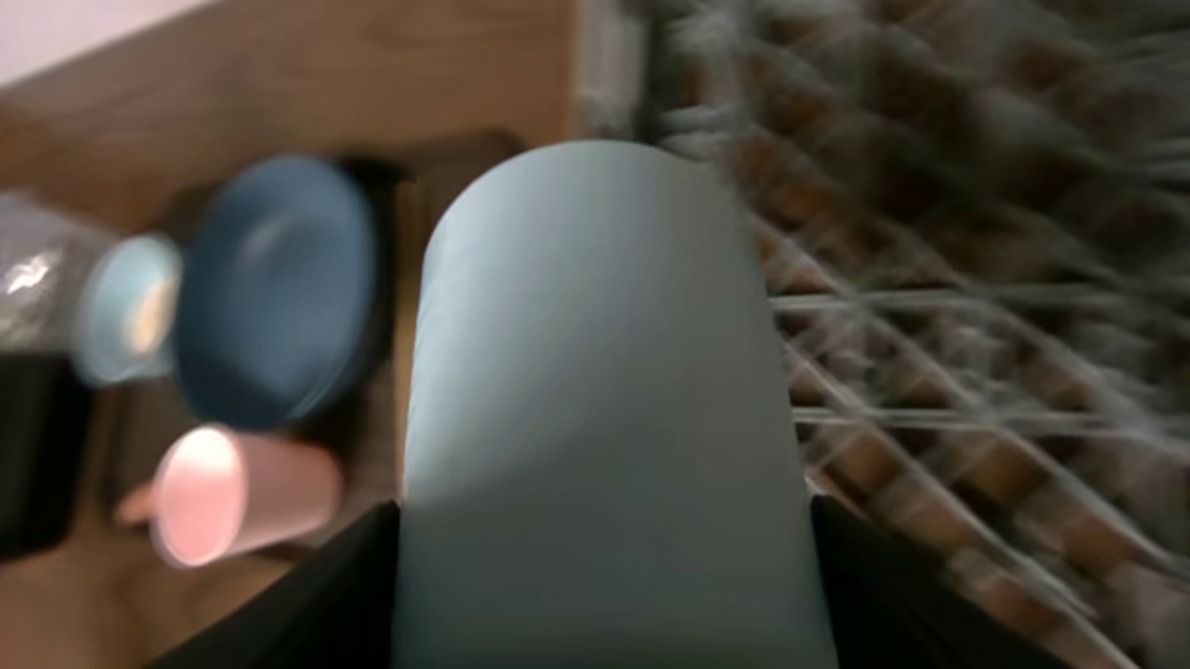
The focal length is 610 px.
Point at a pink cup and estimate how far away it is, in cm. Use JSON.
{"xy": [246, 485], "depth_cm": 34.4}
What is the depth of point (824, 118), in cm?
31.8
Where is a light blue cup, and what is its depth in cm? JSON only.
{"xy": [138, 270], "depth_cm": 51.8}
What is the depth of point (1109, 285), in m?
0.250
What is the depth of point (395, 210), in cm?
44.0
